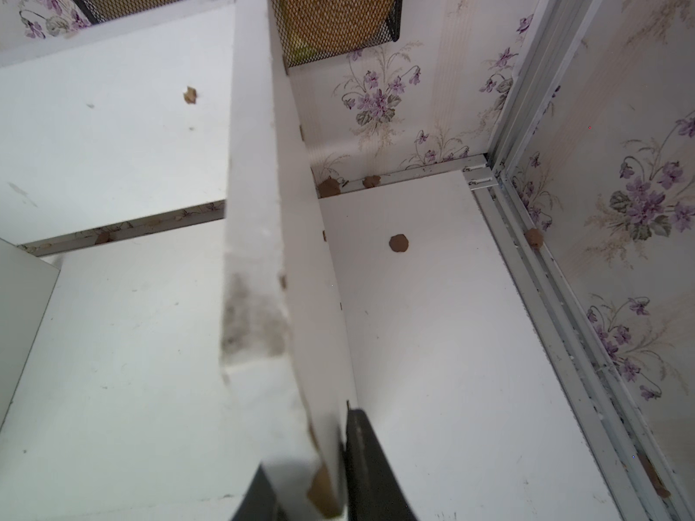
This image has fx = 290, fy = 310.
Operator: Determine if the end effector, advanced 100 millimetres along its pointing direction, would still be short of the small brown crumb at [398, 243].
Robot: Yep
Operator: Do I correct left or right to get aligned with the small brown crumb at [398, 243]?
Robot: right
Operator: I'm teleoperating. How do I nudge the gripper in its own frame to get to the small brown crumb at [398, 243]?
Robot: Right by 123 millimetres, down by 95 millimetres and forward by 357 millimetres
